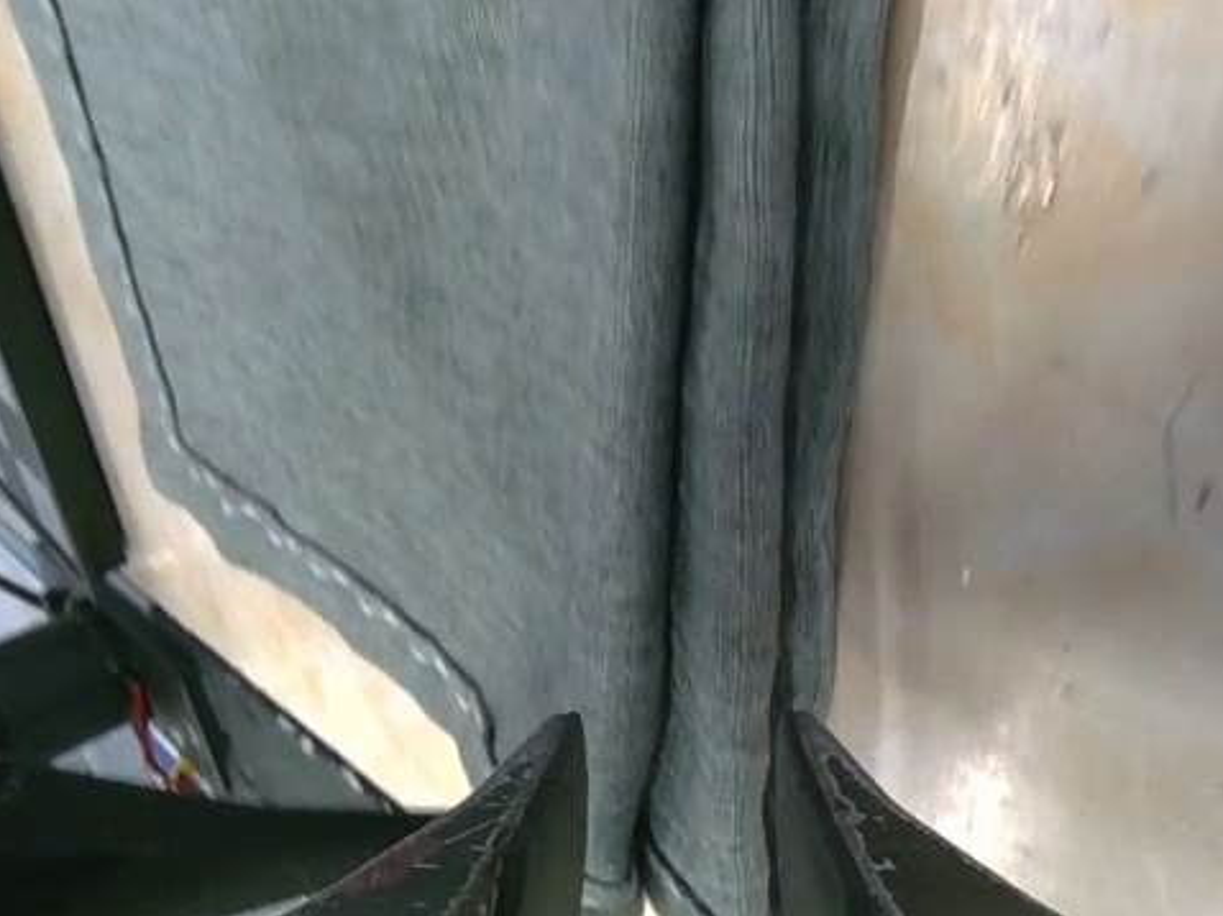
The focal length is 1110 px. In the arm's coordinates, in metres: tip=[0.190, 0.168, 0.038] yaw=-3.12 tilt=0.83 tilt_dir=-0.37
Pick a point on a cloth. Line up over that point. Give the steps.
Cloth: at (474, 180)
Spot straight below the gripper: (790, 661)
Gap right in the image ~ -0.070 m
Gap up in the image ~ 0.056 m
Image right, in the arm's axes = (cos(yaw), sin(yaw)) = (cos(-3.12), sin(-3.12)) = (-1.000, -0.022)
Image up, in the arm's axes = (-sin(yaw), cos(yaw)) = (0.022, -1.000)
Move = gap right * image right + gap up * image up = -0.070 * (-1.000, -0.022) + 0.056 * (0.022, -1.000) = (0.071, -0.054) m
New position = tip + move = (0.190, 0.168) + (0.071, -0.054) = (0.261, 0.114) m
Length of the move = sqrt(0.071**2 + (-0.054)**2) = 0.089 m
Lined up to begin with (within 0.02 m)? 0.089 >= 0.02, so no
